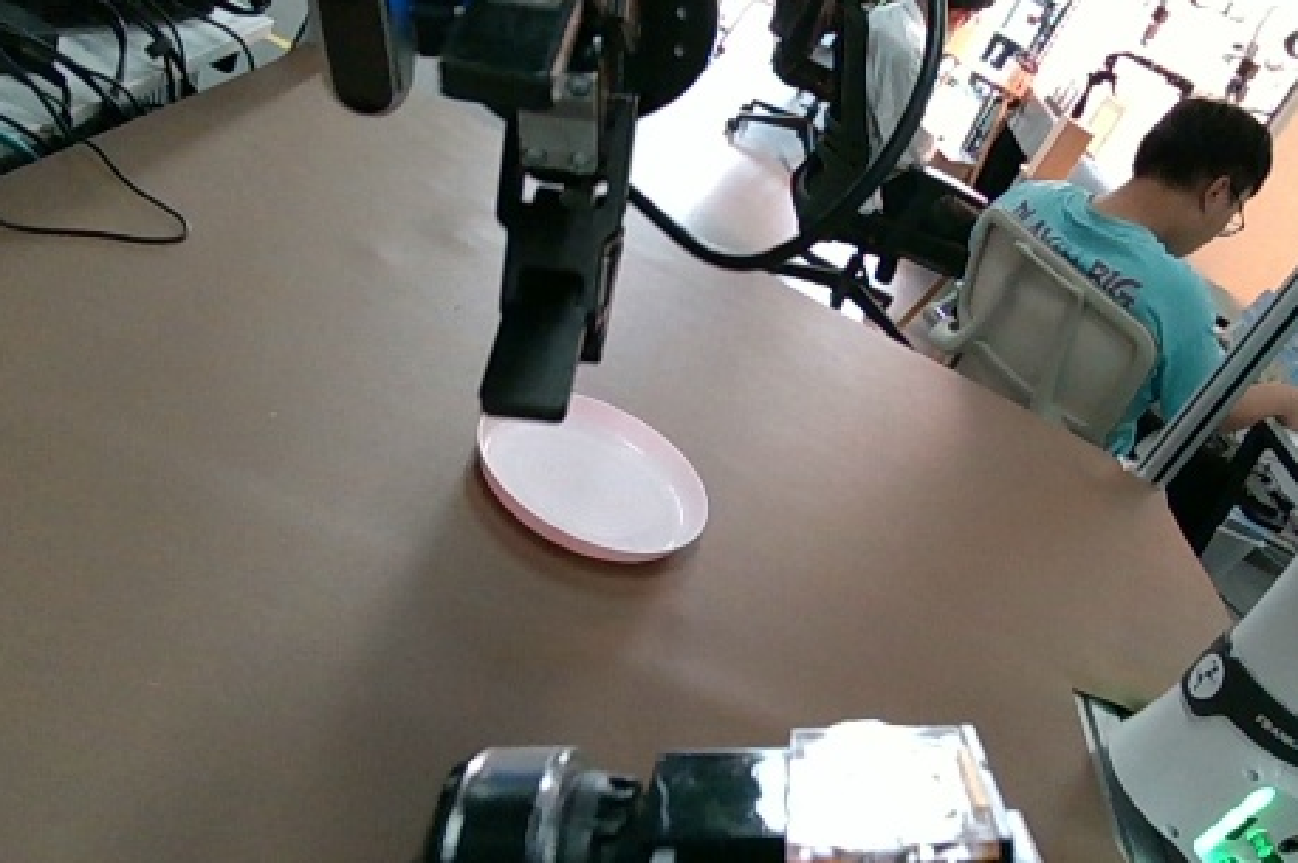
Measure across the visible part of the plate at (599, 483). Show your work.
Physical size: about 18.6 cm
Edge pixels: (480, 423), (697, 531)
Apparent size = sqrt((697 - 480)^2 + (531 - 423)^2) = 242 px
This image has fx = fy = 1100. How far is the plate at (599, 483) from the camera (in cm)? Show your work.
Distance = focal length * physical size / apparent size = 1100 * 18.6 / 242 = 84.5 cm
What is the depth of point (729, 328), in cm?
126.5
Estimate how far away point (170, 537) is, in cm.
62.0
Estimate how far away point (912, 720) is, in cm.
83.1
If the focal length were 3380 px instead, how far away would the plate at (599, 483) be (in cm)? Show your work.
Distance = focal length * physical size / apparent size = 3380 * 18.6 / 242 = 259.8 cm
